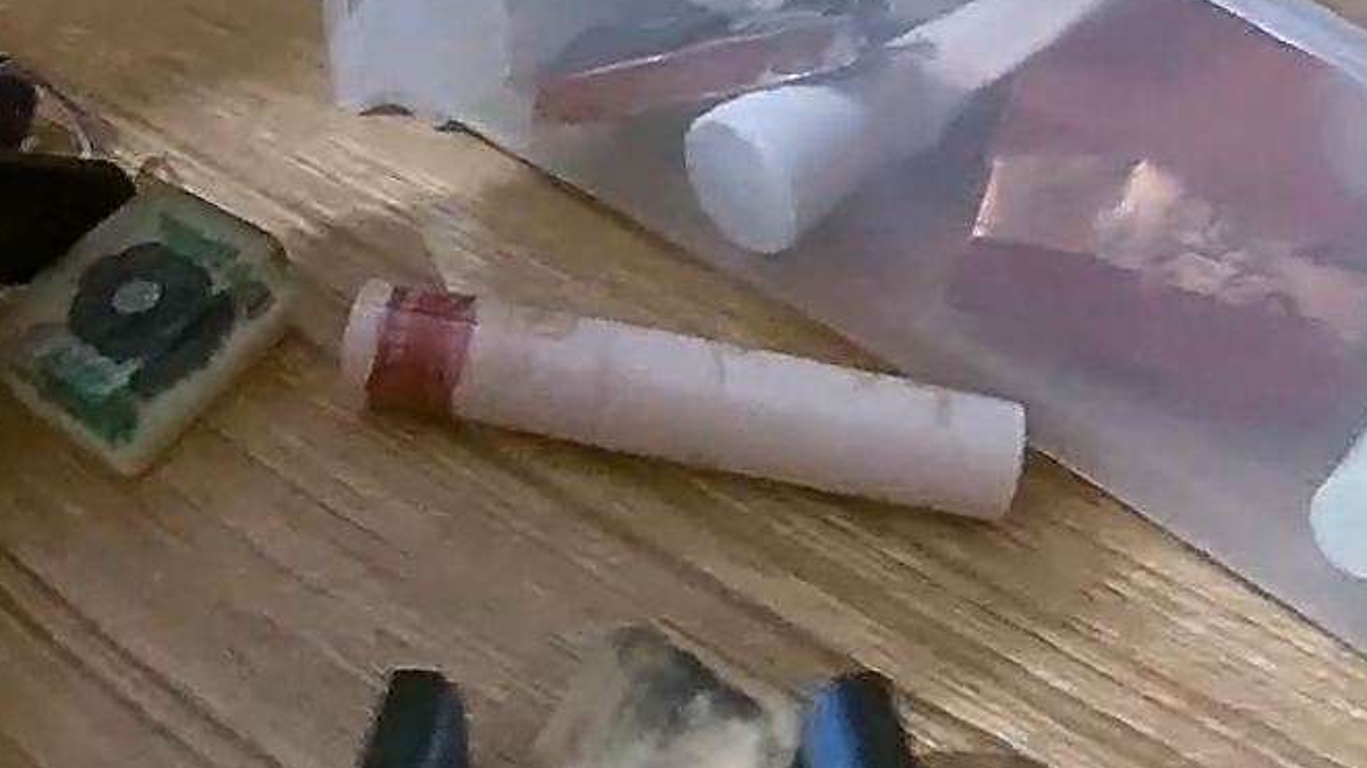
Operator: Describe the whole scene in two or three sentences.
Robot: A pale, pinkish-white tube with a red band near one end lies on a wood-grain surface, with a squarish green-and-cream item bearing a dark round design to its left. At the upper right, a translucent plastic bag covers or holds a white cylindrical object and reddish items. Two dark, blue-tinted gripper fingertips show at the bottom edge, with a blurry pale and dark object between them.
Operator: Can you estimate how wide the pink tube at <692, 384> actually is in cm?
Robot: about 1.6 cm
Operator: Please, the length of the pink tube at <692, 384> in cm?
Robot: about 8.4 cm
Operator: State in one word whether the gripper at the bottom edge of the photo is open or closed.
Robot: Open
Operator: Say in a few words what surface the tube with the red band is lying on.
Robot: A wood-grain surface
